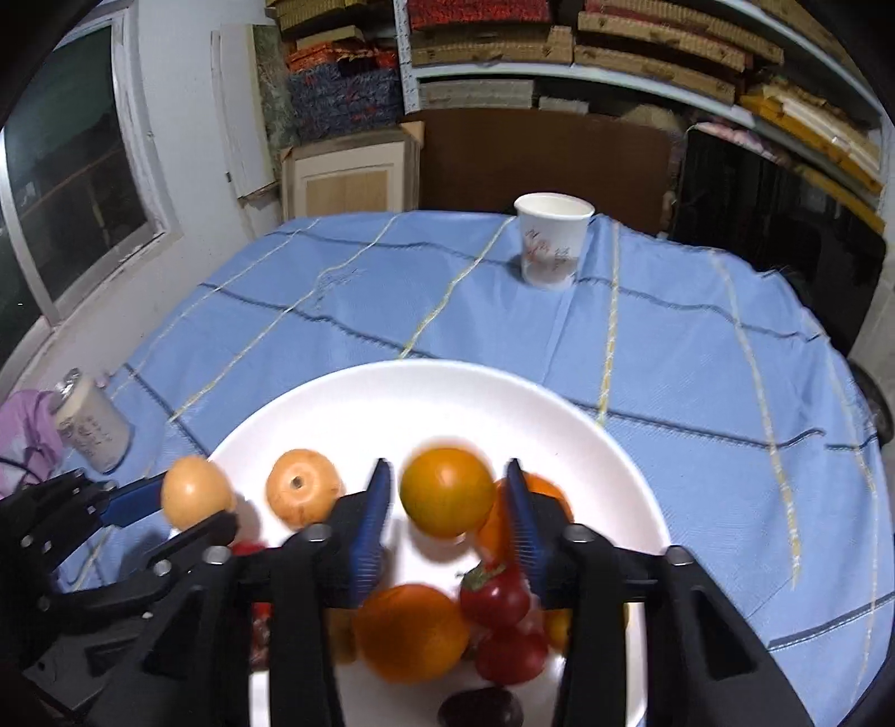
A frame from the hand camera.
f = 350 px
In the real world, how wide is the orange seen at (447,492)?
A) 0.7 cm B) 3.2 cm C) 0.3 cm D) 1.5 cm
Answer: B
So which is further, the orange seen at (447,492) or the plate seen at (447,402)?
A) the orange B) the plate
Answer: B
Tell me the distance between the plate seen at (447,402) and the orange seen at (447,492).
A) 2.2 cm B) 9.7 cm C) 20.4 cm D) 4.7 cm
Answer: B
